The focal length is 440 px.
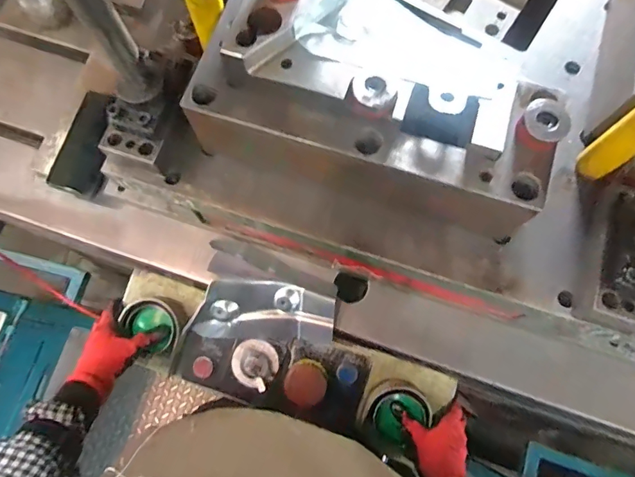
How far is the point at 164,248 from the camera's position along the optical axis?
67.5 centimetres

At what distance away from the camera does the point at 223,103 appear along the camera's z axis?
466 millimetres

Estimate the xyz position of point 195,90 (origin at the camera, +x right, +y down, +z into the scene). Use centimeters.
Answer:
(-12.8, -15.5, 46.5)

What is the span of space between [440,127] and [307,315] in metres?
0.315

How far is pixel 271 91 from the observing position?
46.1 cm

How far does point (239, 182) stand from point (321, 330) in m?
0.245

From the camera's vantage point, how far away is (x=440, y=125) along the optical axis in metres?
0.452

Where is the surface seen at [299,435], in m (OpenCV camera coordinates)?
(-0.015, 0.165, 0.371)

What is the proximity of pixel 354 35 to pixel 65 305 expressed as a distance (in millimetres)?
972

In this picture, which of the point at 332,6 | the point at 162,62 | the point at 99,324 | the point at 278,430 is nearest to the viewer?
the point at 278,430

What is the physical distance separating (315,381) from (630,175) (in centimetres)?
46.7

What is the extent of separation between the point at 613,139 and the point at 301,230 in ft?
1.181

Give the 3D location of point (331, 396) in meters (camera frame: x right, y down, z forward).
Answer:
(0.020, 0.223, 0.625)

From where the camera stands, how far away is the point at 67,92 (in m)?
0.728

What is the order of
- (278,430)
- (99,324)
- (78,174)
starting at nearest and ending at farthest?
(278,430) → (99,324) → (78,174)

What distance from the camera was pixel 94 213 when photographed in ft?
2.201

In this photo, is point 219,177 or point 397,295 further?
point 397,295

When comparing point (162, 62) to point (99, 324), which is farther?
point (99, 324)

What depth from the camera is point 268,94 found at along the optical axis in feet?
1.515

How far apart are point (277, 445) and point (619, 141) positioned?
46.7 cm

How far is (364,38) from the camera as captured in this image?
46.7 cm

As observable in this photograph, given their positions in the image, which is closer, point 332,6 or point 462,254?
point 332,6

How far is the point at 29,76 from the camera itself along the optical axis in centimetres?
70.5
